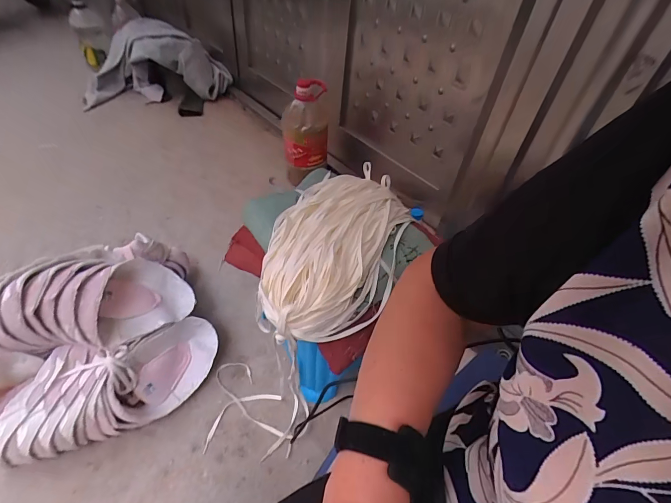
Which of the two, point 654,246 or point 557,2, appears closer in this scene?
point 654,246

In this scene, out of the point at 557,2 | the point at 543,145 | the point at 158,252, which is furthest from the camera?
the point at 158,252

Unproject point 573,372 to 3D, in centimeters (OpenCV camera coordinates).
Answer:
(12.3, 6.3, 17.9)

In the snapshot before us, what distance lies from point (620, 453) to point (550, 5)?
1.922ft

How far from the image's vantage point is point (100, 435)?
0.63 m

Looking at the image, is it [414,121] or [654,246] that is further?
[414,121]

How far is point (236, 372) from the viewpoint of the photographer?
789 millimetres

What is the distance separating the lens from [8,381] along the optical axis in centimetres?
60.2

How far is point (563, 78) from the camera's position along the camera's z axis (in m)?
0.52

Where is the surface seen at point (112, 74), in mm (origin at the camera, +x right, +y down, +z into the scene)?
(-1109, -879, 1718)

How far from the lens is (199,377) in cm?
72.9

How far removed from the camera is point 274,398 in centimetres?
74.1

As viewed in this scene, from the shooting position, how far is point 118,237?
3.603 feet

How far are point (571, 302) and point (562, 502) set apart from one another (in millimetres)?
100

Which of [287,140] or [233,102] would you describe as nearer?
[287,140]

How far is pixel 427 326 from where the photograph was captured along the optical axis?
282mm

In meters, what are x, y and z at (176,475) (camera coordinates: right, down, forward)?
(-0.289, 0.407, 0.627)

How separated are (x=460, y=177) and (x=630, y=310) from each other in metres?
0.64

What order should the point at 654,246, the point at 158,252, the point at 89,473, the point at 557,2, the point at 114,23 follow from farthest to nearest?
the point at 114,23 > the point at 158,252 > the point at 89,473 > the point at 557,2 > the point at 654,246

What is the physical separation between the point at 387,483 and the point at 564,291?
16.1 cm

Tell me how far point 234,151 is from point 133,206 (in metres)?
0.38

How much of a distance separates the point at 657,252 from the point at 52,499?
2.914 ft

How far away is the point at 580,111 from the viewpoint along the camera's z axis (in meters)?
0.52
